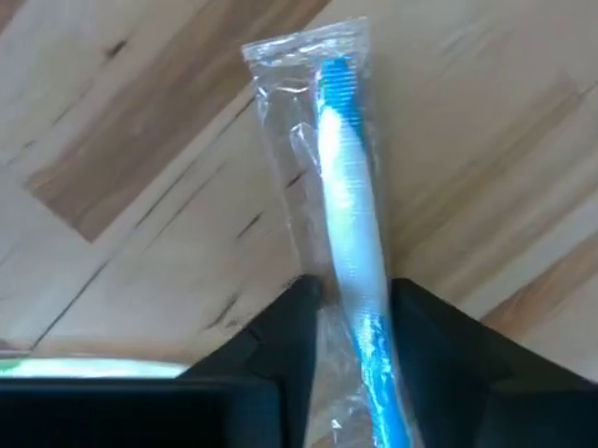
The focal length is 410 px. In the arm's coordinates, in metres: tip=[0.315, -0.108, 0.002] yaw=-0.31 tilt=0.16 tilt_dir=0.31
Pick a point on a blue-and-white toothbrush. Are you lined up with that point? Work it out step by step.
Blue-and-white toothbrush: pixel (349, 188)
Spot straight below the gripper: (351, 297)
Gap right in the picture ≈ -0.004 m
Gap up in the picture ≈ 0.032 m
Picture right, in the arm's axes = (cos(yaw), sin(yaw)) = (cos(-0.31), sin(-0.31)) = (0.952, -0.305)
Picture up, in the arm's axes = (-sin(yaw), cos(yaw)) = (0.305, 0.952)
Move = gap right · picture right + gap up · picture up = -0.004 · (0.952, -0.305) + 0.032 · (0.305, 0.952) = (0.006, 0.032) m
Goal = tip + move = (0.315, -0.108) + (0.006, 0.032) = (0.321, -0.076) m
Length of the move = √(0.006² + 0.032²) = 0.033 m
Lined up (within 0.02 m)? 0.033 ≥ 0.02, so no
